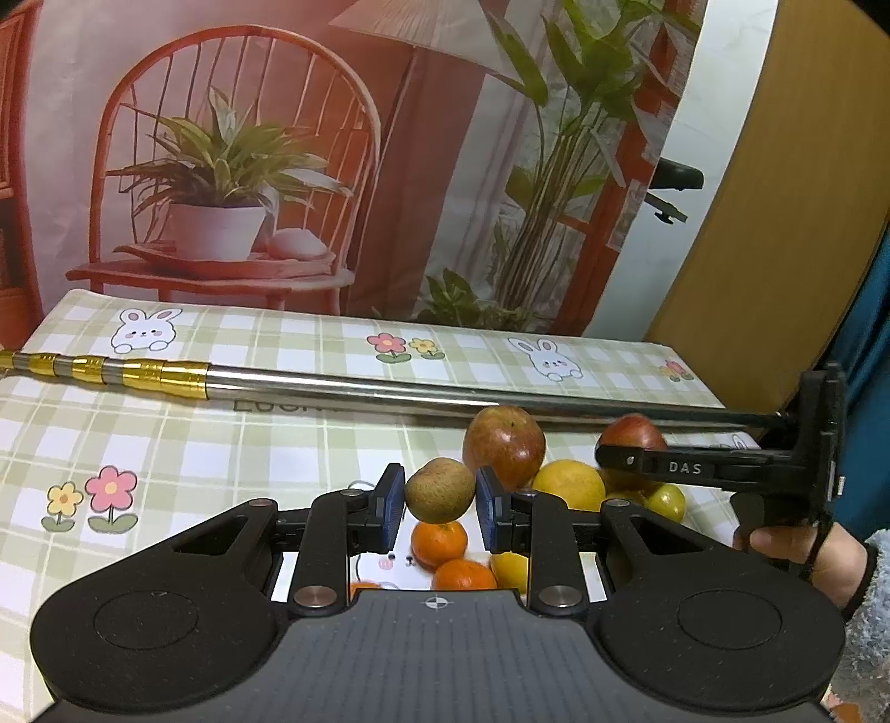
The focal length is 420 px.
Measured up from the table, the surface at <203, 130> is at 17.4 centimetres.
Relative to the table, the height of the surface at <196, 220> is 4.5 centimetres.
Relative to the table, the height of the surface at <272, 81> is 24.3 centimetres.
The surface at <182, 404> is 0.0 centimetres above the table.
